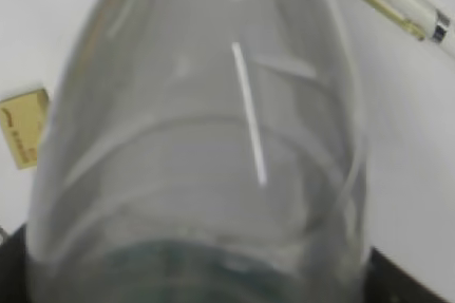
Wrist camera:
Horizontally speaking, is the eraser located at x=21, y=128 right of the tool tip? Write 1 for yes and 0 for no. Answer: 0
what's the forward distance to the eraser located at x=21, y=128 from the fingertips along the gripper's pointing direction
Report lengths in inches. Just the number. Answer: 4.7
